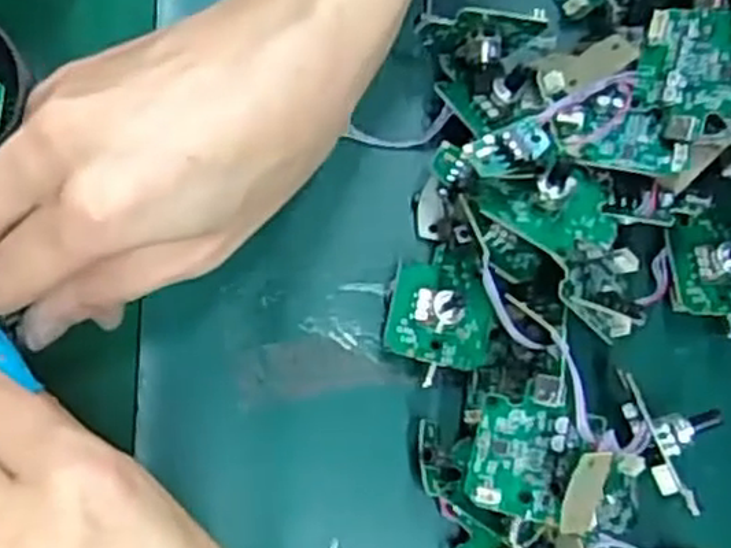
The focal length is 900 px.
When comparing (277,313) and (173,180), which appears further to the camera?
(277,313)

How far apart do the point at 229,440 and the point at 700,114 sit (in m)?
0.191

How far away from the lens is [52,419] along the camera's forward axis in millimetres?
204

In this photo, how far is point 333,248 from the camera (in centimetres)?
32.9

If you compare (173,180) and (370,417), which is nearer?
(173,180)

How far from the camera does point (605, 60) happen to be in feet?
1.086

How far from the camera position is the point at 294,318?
12.60 inches

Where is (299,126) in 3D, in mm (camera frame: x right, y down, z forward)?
(-18, -38, 236)

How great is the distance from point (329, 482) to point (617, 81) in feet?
0.553

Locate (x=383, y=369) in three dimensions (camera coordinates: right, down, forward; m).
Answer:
(0.006, 0.034, 0.320)

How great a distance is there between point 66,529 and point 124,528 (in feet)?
0.048

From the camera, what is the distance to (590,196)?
314 millimetres

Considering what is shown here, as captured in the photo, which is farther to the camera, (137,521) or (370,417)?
(370,417)

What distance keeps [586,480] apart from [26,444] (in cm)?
15.7

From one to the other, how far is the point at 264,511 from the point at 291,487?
1.3cm

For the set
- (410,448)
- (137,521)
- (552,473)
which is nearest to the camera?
(137,521)

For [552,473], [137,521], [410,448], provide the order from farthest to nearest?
[410,448] > [552,473] > [137,521]

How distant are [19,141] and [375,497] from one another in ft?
0.572

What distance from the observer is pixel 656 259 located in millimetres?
339

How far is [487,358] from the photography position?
0.317 metres

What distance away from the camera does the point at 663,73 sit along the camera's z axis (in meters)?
0.321

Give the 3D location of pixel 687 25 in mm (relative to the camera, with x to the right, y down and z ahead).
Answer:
(104, -81, 319)

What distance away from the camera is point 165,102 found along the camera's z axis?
8.76 inches
